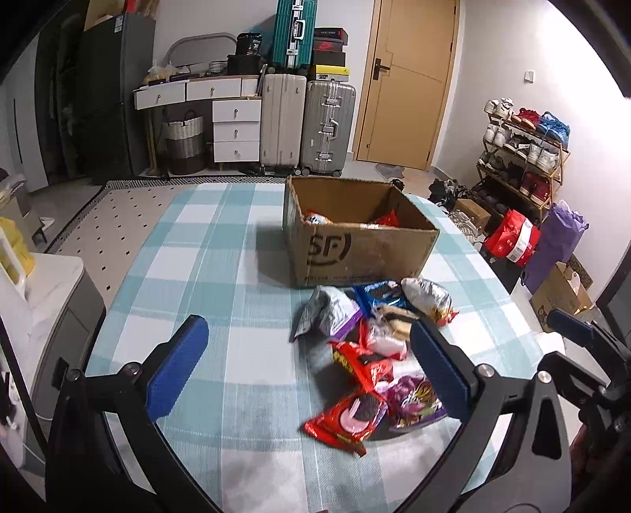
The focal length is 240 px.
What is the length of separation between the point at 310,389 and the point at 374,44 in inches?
95.74

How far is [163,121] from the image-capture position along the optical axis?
4.868 ft

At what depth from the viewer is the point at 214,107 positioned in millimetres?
1375

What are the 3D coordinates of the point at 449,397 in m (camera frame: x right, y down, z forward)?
(0.050, 0.053, 0.064)

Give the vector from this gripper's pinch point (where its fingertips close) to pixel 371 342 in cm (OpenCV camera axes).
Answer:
(6.6, 6.3, 10.5)

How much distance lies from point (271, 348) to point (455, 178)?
2.518 m

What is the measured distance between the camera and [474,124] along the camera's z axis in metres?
1.668

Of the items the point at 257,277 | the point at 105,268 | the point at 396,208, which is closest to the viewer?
the point at 257,277

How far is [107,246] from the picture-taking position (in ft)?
3.179

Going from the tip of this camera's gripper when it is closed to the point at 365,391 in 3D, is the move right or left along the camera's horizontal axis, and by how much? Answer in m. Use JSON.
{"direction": "right", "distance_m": 0.051}

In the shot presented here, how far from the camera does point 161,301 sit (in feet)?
0.957

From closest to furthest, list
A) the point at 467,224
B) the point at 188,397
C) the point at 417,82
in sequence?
1. the point at 188,397
2. the point at 467,224
3. the point at 417,82

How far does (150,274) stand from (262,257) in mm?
189

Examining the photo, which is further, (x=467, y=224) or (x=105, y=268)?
(x=467, y=224)

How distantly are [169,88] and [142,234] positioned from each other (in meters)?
1.022

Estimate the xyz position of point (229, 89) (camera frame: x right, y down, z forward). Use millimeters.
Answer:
(-536, -1079, 1322)

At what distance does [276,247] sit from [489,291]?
414 millimetres

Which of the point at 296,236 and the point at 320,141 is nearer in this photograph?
the point at 296,236

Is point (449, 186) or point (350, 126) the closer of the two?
point (350, 126)

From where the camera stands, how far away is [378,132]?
2.111m

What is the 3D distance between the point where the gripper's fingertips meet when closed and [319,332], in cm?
17.5

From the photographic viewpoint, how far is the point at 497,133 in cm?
117.2

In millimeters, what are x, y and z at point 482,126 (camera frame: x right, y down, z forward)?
(1582, -1117, 1582)

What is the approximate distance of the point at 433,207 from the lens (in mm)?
609

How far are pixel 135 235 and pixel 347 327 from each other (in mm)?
1277

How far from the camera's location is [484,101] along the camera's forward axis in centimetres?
147.1

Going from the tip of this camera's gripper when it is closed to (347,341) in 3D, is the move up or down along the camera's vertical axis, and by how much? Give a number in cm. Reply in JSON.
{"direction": "down", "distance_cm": 6.0}
